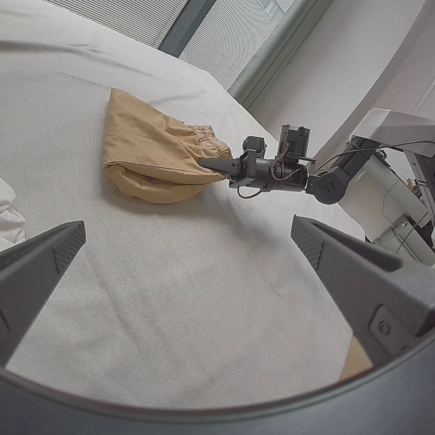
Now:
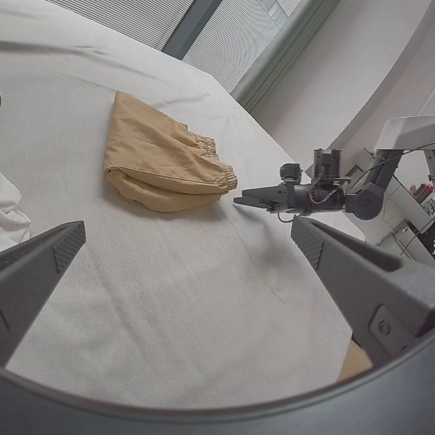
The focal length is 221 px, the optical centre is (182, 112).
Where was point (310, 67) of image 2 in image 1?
[307, 63]
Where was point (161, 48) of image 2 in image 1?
[157, 46]
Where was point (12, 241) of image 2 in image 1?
[7, 241]
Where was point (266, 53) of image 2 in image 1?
[263, 49]
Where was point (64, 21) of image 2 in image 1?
[59, 20]
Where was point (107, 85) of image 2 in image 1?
[103, 83]
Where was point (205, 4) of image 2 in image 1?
[201, 2]
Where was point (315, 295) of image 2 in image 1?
[315, 291]
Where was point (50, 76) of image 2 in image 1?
[45, 74]
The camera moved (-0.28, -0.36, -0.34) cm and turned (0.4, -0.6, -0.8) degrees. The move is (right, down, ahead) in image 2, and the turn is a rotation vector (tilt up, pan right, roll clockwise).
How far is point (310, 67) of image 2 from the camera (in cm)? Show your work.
Same point in image 1: (307, 63)
Lens distortion: too large to triangulate
Depth ≈ 188.1 cm
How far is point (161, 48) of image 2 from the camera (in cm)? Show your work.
Same point in image 1: (157, 46)
Lens distortion: small
With the camera's turn undone = (157, 46) rotated by (-0.4, 0.6, 0.8) degrees = (160, 47)
Parallax in x = 160 - 161 = -1 px, too small to triangulate
Depth ≈ 148.7 cm
